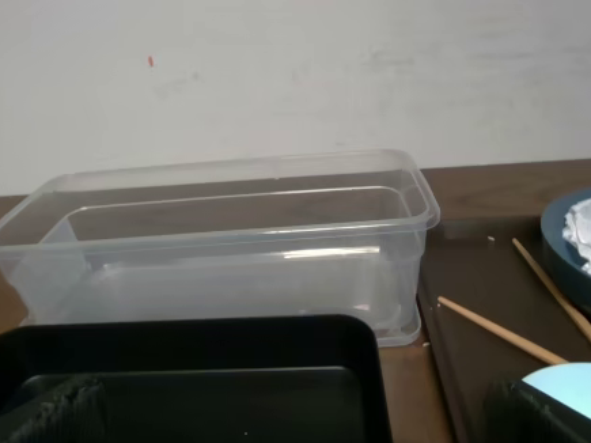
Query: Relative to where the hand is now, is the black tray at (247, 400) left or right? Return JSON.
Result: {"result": "left"}
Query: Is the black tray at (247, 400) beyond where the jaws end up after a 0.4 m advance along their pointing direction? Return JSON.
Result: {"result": false}
